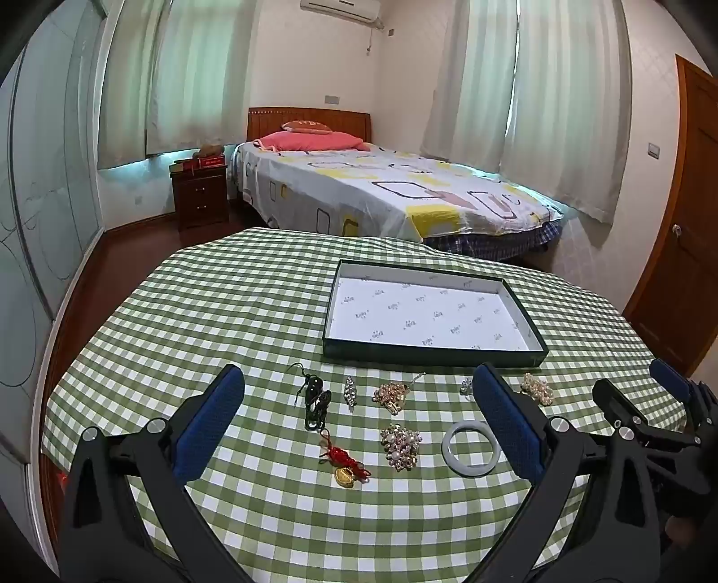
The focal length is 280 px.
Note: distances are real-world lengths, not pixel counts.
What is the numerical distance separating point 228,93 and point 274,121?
53.7cm

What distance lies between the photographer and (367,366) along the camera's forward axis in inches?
13.46

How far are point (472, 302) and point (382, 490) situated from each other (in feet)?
1.220

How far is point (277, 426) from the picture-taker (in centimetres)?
25.5

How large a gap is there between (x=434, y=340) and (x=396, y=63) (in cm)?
296.6

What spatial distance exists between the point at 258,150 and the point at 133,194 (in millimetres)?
1203

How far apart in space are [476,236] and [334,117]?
2294 millimetres

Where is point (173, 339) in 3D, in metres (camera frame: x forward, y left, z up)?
(0.332, 0.270, -0.072)

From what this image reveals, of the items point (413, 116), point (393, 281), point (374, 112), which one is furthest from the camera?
point (374, 112)

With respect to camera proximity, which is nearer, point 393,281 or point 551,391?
point 551,391

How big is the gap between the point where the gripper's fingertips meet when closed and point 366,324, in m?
0.280

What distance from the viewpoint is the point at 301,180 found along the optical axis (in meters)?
1.130

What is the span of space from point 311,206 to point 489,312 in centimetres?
83.8

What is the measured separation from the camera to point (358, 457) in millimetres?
236

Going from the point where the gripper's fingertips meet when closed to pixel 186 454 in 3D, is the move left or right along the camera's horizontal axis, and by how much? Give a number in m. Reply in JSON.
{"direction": "left", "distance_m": 0.051}

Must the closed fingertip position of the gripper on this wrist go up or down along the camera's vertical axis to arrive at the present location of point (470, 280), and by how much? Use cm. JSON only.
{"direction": "up", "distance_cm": 5.2}

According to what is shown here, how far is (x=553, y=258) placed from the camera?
1.571m

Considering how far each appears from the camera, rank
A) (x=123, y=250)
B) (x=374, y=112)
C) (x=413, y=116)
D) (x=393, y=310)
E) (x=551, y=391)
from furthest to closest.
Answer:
(x=374, y=112)
(x=413, y=116)
(x=123, y=250)
(x=393, y=310)
(x=551, y=391)

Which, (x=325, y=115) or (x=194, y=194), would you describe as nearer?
(x=194, y=194)

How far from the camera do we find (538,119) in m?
1.274

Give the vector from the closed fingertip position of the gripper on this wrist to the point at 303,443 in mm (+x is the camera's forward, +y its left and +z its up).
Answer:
(113, 56, -120)

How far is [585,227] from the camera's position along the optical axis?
4.317 feet

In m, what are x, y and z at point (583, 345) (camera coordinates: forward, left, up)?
(0.400, -0.435, -0.109)

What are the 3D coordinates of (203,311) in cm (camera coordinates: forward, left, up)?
(39.4, 25.0, -3.5)

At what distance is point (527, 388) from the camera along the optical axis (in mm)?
309

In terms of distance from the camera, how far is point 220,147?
1798mm

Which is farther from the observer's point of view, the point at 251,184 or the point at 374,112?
the point at 374,112
